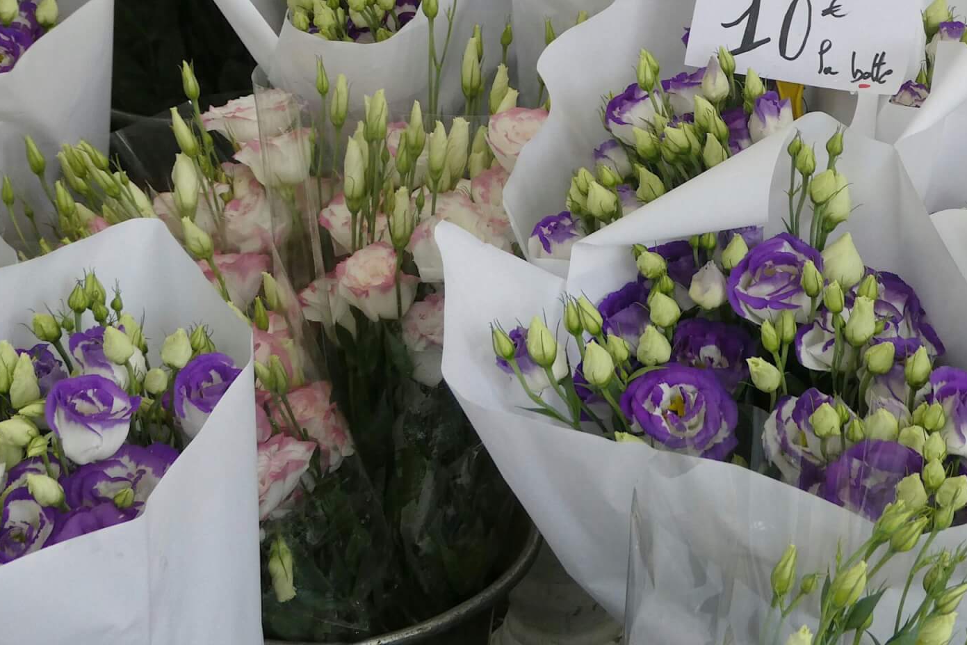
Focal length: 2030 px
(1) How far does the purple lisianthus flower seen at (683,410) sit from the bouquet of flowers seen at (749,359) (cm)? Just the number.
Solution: 4.2
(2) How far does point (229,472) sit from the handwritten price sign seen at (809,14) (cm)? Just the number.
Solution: 42.2
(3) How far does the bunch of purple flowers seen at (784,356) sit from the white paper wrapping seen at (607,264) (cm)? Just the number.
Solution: 11.2
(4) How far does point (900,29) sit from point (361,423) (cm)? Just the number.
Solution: 38.8
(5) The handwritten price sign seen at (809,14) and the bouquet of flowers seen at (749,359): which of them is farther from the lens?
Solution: handwritten price sign
